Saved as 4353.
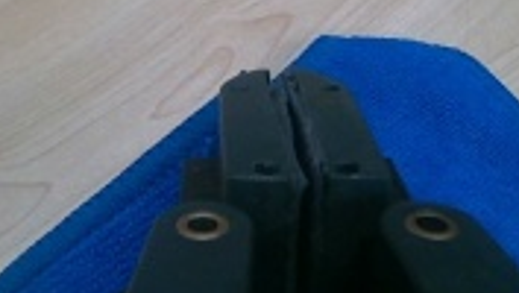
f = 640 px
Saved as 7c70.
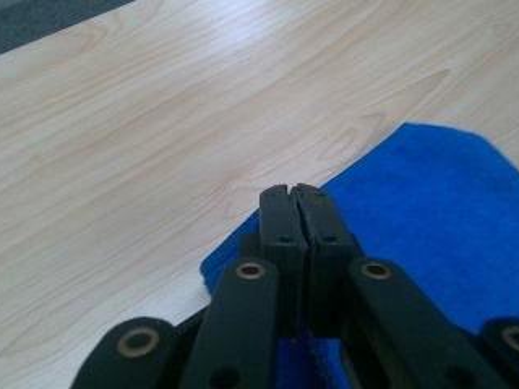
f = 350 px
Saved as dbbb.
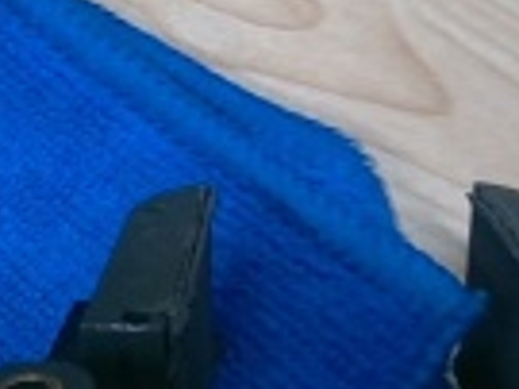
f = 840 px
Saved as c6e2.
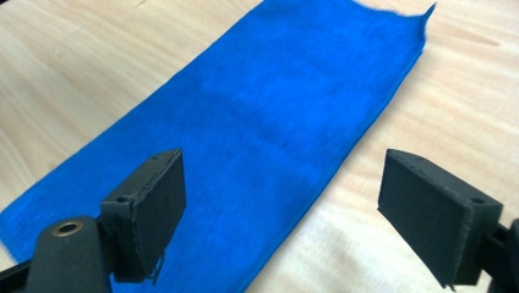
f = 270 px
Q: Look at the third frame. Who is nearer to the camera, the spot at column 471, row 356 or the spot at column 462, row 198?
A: the spot at column 471, row 356
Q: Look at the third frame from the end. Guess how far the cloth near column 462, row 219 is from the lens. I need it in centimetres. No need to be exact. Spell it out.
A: twenty-one centimetres
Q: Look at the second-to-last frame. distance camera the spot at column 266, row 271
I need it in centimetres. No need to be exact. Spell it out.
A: nine centimetres
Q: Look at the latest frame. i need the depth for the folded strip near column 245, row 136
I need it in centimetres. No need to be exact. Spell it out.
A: eighteen centimetres
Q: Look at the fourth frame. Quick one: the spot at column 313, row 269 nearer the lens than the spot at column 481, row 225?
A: no
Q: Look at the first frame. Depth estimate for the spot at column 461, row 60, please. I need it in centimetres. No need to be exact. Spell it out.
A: twenty-one centimetres
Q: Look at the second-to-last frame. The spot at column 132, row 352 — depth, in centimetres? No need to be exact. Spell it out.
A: seven centimetres
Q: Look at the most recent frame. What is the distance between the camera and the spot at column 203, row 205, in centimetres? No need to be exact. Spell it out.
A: sixteen centimetres
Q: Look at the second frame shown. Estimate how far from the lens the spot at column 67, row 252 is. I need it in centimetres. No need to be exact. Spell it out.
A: nineteen centimetres
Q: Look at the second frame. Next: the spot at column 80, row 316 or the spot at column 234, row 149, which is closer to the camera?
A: the spot at column 80, row 316
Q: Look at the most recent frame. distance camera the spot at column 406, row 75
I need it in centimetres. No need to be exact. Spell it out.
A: nineteen centimetres
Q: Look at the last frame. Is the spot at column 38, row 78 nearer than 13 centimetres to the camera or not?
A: no
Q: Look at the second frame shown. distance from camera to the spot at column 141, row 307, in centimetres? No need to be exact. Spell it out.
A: eighteen centimetres
